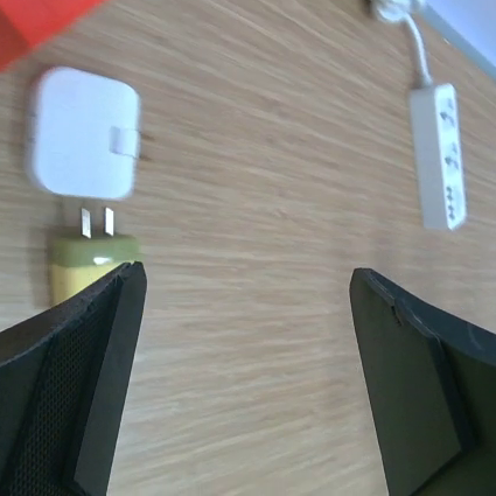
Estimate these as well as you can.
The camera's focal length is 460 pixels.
With y measured upward from the image's bottom edge, is the y of the yellow plug @ [96, 257] greater than the y of the white block @ [83, 132]?
A. no
B. yes
=> A
A pointer held at the yellow plug @ [96, 257] should indicate the white power strip @ [438, 159]. Which way in the image does it aim horizontally, left or right?
A. left
B. right
=> B
Annotating this image, I draw a line starting at the gripper and ending at the white power strip @ [438, 159]. Does it head right or left?
A. right
B. left
=> A
Raising the minimum range of a depth filter until one of the white block @ [83, 132] or the white power strip @ [438, 159] is dropped, which goes first?
A. the white block
B. the white power strip
=> A
If the gripper is at the image centre, which way, right or left, must it move in the image to get away from the yellow plug @ [96, 257]?
A. right
B. left
=> A
If fog creeps into the image from the bottom edge, which of the white block @ [83, 132] or the yellow plug @ [96, 257] is swallowed first?
A. the yellow plug
B. the white block
=> A
